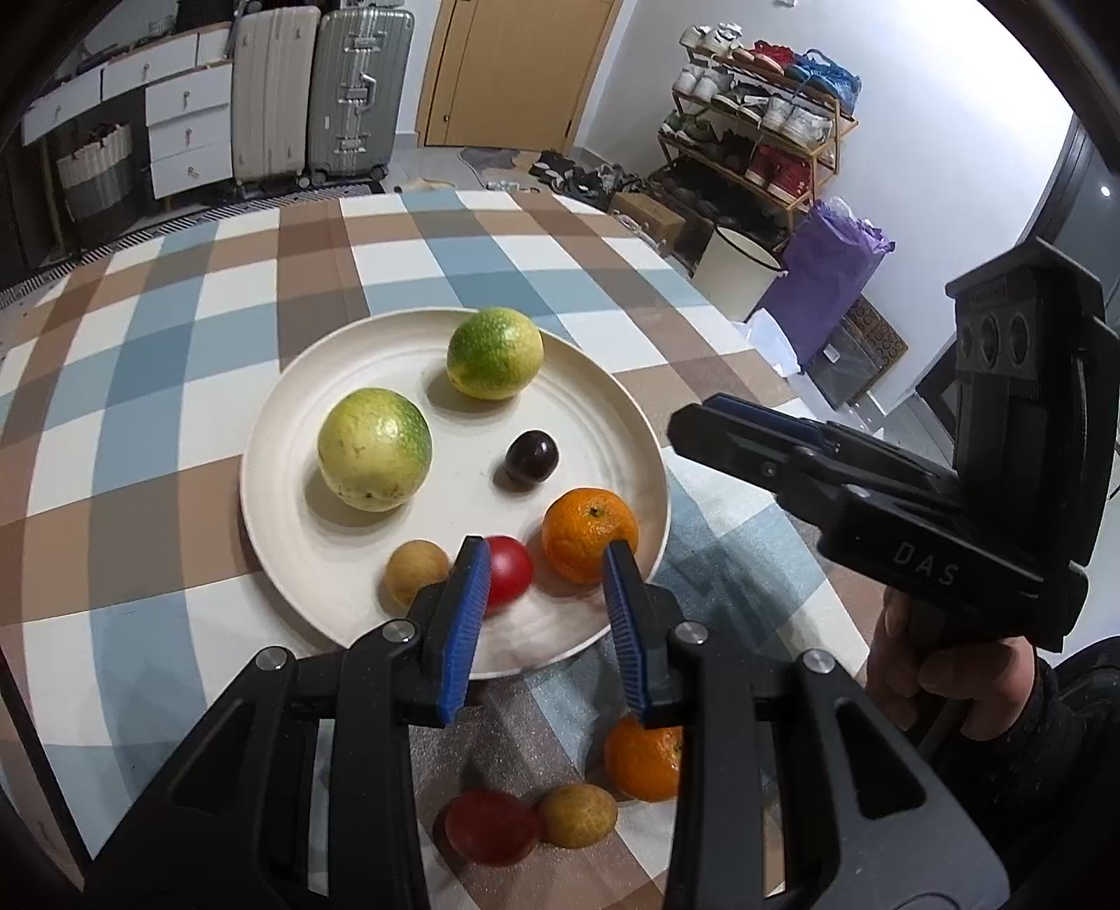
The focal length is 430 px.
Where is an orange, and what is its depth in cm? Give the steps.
Position in the image: (585, 519)
Edges: (550, 562), (624, 502)
Size in the image = √((624 − 550)² + (562 − 502)²) = 95 px
Real size ≈ 3.9 cm
Depth = focal length × real size / size in the image = 430 × 3.9 / 95 = 17.7 cm
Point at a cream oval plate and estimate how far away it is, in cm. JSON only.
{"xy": [324, 551], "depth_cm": 16.0}
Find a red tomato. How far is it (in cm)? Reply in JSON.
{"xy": [511, 563], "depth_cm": 15.5}
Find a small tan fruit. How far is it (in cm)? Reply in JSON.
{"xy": [573, 803], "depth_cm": 10.9}
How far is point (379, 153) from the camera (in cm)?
133.8
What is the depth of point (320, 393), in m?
0.199
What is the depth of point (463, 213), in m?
0.393
